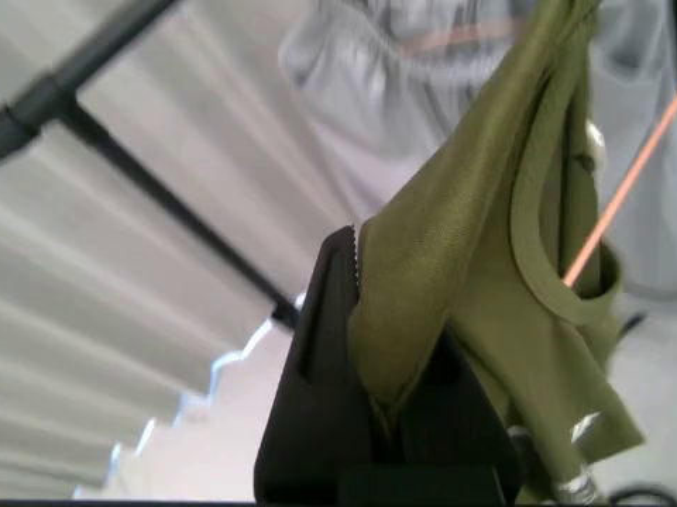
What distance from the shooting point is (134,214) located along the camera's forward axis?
1.170 metres

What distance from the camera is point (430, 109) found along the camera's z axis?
568 millimetres

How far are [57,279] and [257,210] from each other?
56.4cm

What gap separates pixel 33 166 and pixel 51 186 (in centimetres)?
5.9

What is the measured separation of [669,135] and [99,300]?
1300 mm

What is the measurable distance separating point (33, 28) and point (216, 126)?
0.420 m

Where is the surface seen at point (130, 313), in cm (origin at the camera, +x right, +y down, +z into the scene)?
(-61.5, 17.7, 132.2)

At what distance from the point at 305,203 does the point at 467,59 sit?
3.074ft

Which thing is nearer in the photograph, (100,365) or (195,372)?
(100,365)

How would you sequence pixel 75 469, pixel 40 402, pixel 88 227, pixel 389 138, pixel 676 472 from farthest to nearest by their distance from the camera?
pixel 75 469 > pixel 40 402 > pixel 88 227 > pixel 676 472 > pixel 389 138

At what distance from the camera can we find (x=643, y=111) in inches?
19.23

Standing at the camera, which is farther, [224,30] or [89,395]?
[89,395]

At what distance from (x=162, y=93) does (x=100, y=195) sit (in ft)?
0.965

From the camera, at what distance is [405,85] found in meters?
0.548

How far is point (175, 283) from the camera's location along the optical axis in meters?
1.346

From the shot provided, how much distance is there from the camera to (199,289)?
1.402 meters

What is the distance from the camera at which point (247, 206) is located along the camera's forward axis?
131.9 cm

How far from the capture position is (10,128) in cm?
34.9

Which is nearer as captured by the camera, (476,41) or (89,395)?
(476,41)

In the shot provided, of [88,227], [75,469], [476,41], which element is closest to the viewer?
[476,41]

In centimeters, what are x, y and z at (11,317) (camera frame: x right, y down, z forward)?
(-84.6, 16.6, 113.9)

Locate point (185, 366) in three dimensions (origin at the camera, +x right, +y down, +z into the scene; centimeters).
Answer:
(-52.4, 38.9, 153.9)

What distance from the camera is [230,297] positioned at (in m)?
1.480
